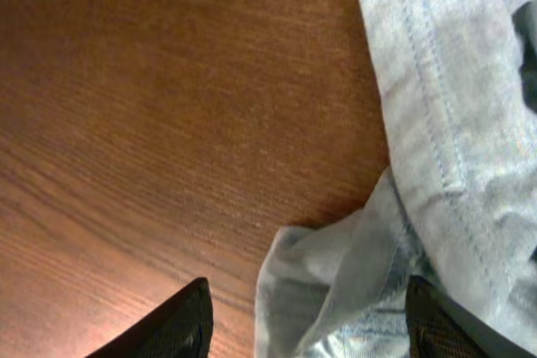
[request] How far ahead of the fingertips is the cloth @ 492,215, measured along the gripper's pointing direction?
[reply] 9 millimeters
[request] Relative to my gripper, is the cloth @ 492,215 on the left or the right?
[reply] right
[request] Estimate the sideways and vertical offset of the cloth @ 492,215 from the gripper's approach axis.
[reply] right 54 millimeters, then up 22 millimeters
